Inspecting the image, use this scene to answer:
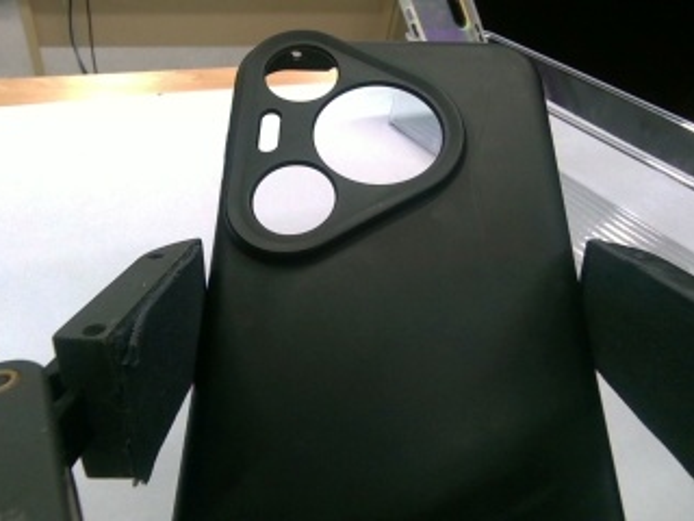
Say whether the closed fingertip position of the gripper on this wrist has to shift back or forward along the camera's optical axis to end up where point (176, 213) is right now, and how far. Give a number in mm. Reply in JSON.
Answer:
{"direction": "forward", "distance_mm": 152}

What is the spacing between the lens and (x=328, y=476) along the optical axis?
72mm

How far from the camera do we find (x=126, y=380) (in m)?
0.062

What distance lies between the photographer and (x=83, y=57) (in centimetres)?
132.0

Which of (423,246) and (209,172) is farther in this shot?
(209,172)

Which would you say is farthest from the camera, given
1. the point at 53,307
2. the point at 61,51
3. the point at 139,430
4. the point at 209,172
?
the point at 61,51

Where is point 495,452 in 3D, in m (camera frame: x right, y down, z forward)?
(0.023, 0.030, 0.073)

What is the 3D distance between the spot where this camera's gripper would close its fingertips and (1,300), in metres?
0.179

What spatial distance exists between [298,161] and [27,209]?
21.7 cm

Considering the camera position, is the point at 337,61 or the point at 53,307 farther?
the point at 53,307

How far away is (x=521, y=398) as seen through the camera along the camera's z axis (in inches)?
3.02

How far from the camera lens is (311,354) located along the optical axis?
7.9 cm

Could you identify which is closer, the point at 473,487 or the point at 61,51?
the point at 473,487

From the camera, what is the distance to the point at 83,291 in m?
0.210

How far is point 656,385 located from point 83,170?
11.85 inches

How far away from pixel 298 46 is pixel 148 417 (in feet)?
0.280

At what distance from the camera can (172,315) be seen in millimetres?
74

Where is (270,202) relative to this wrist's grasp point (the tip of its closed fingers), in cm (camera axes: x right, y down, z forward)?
(-5.6, -3.7, 17.5)

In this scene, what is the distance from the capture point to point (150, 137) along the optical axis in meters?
0.320

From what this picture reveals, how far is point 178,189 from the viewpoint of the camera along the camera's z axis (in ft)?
0.922

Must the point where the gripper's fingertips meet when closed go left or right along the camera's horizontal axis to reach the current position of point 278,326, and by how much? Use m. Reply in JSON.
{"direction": "left", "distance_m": 0.021}

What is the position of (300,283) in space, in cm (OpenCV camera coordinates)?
(-0.8, 0.4, 8.5)

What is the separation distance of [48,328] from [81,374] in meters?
0.158

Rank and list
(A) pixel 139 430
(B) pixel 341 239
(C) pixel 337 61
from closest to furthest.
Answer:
1. (A) pixel 139 430
2. (B) pixel 341 239
3. (C) pixel 337 61

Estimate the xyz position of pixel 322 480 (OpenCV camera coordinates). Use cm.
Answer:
(-0.4, 3.4, 7.1)

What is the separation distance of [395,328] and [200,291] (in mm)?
36
